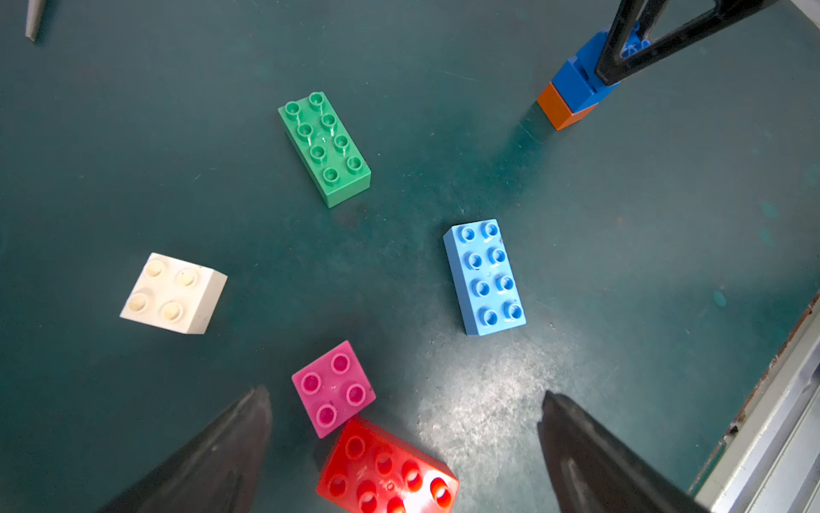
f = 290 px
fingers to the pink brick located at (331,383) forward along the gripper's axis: 3.8 centimeters
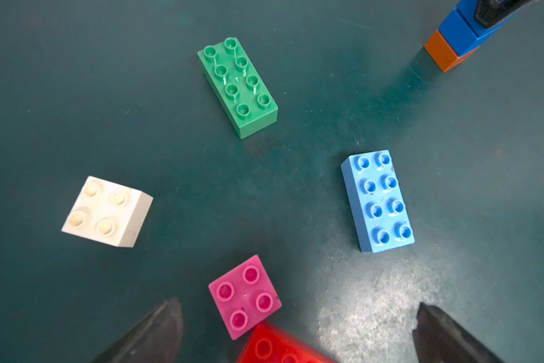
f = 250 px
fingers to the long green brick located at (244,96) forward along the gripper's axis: 11.8 centimeters
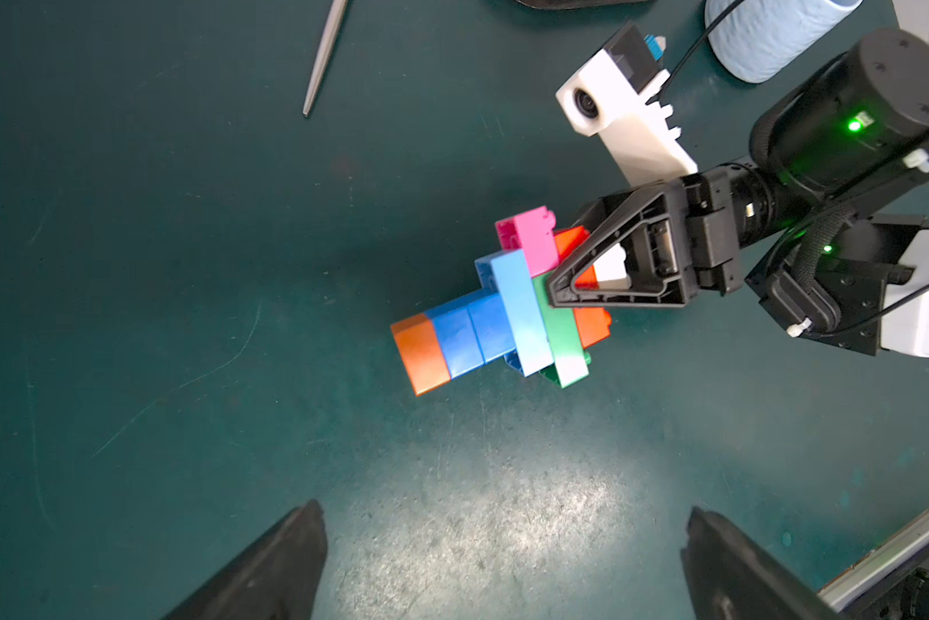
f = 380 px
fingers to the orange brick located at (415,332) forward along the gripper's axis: 9.7 centimeters
